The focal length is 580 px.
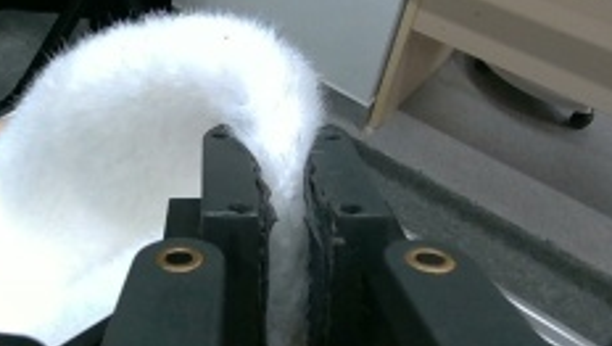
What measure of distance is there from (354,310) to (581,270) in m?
1.443

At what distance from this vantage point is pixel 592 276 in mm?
1377

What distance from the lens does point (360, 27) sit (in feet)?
4.766

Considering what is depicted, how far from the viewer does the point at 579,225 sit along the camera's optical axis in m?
1.480

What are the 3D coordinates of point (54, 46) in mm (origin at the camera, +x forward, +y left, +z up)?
(1405, 657, 330)

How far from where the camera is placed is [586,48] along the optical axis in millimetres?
1230

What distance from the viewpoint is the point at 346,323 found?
8.3cm

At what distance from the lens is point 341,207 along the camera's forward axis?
0.269 feet

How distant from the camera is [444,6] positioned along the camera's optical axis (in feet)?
4.391

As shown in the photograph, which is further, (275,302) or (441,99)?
(441,99)

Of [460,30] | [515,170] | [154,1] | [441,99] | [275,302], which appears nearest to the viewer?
[275,302]

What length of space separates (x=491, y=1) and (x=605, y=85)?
28.3 centimetres

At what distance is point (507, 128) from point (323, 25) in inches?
24.29

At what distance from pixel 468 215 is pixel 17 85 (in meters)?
1.207

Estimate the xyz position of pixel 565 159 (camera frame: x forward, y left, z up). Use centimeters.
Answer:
(165.4, -68.9, 4.0)

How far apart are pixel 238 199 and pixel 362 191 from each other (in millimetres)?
18

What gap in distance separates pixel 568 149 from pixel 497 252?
1.625 ft

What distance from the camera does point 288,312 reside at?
0.095m

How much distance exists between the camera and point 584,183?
5.231 ft

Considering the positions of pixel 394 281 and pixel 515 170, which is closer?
pixel 394 281

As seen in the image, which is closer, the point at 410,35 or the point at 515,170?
the point at 410,35

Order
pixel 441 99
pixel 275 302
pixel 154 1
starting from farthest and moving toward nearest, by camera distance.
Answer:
pixel 441 99 > pixel 154 1 > pixel 275 302

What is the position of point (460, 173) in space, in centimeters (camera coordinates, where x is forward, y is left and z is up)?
(154.5, -38.8, 0.3)
